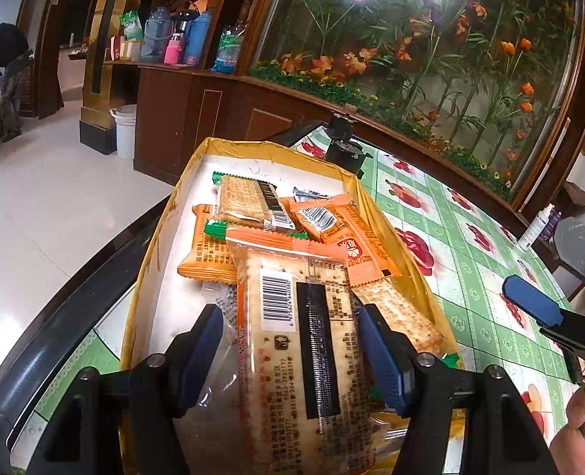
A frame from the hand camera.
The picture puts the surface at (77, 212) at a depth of 42.9 inches.
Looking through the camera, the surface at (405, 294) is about 7.8 inches away.
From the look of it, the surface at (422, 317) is 5.3 inches from the camera.
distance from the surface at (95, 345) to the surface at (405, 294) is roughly 8.8 inches
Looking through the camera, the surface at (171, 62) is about 42.8 inches away.
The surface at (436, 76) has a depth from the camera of 40.0 inches.
